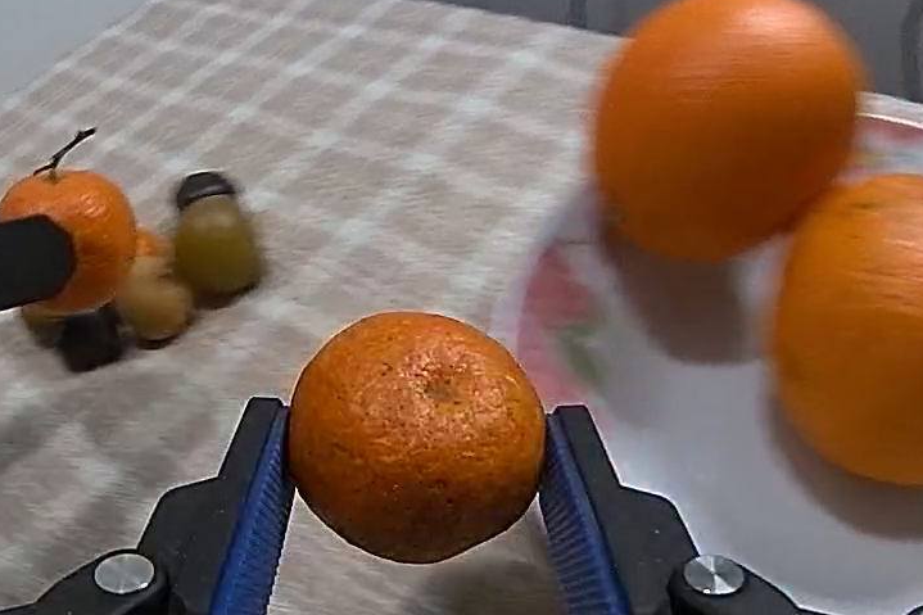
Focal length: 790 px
Question: Confirm or deny: the smaller orange fruit at pixel (414, 419) is wider than 0.07 meters.
a. No
b. Yes
Answer: a. No

Question: If I'm looking through this camera, how far away is the smaller orange fruit at pixel (414, 419)?
a. 0.105 meters
b. 0.067 meters
c. 0.256 meters
d. 0.164 meters
Answer: a. 0.105 meters

